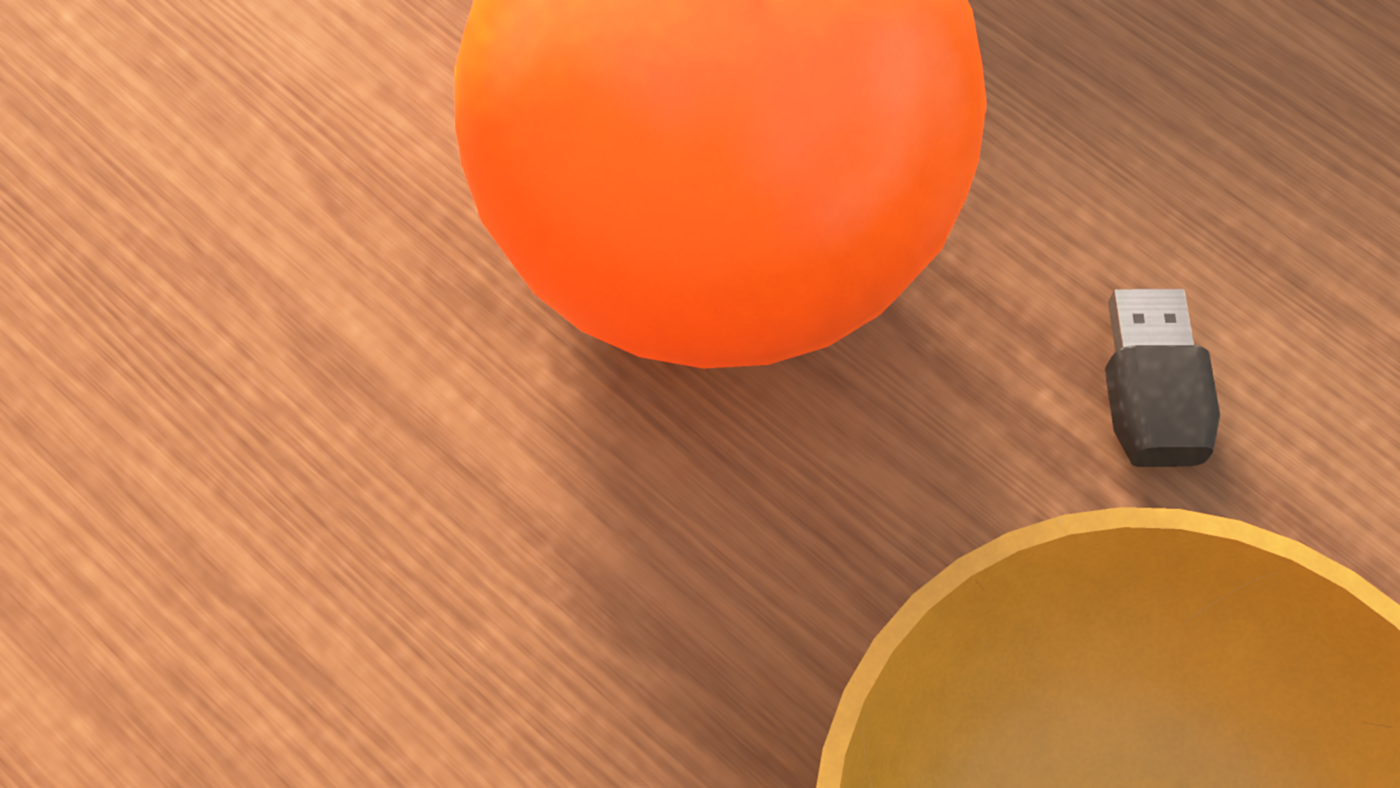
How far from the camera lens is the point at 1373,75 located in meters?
0.310

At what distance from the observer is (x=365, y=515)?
266 mm

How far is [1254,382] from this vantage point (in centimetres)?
28.1

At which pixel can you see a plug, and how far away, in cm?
(1160,381), 26.9 cm

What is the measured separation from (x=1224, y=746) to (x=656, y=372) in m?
0.106

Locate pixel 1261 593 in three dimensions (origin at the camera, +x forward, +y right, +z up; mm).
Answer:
(241, 81, -29)

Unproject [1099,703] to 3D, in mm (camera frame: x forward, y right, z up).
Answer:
(251, 60, -46)

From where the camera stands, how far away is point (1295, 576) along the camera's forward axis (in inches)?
9.29

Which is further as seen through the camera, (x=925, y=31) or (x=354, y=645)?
(x=354, y=645)

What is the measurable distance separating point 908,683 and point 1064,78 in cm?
12.7

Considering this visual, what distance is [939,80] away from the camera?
0.758 ft

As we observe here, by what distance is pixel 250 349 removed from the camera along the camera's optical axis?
27.8 cm

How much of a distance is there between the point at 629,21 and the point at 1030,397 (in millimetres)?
100

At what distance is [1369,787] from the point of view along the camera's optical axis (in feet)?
0.786

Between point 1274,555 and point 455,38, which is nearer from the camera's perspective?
point 1274,555

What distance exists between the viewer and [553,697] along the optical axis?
0.254m

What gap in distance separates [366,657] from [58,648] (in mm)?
47

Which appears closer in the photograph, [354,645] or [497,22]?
[497,22]
